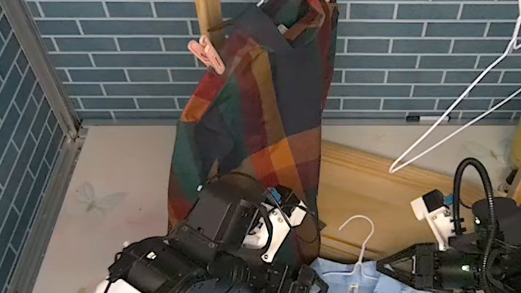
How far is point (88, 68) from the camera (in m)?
1.16
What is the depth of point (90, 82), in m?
1.19
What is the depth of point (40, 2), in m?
1.03
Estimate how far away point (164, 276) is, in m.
0.52
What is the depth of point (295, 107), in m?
0.84
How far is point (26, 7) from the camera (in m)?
1.04
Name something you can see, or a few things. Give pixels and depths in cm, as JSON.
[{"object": "pink clothespin on sleeve", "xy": [204, 53], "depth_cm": 66.4}]
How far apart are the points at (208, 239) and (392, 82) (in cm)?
73.1
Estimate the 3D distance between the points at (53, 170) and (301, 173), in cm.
63.8
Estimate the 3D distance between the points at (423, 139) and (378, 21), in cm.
47.3
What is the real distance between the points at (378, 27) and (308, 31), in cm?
32.2
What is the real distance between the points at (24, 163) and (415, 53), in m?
0.82
